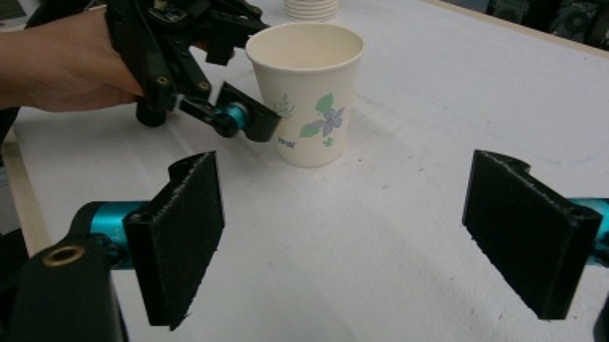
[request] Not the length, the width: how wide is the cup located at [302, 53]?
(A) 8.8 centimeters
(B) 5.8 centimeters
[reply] B
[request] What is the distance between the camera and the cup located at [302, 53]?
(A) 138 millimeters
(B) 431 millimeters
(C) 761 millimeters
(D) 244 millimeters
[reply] D
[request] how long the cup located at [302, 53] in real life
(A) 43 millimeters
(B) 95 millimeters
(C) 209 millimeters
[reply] B
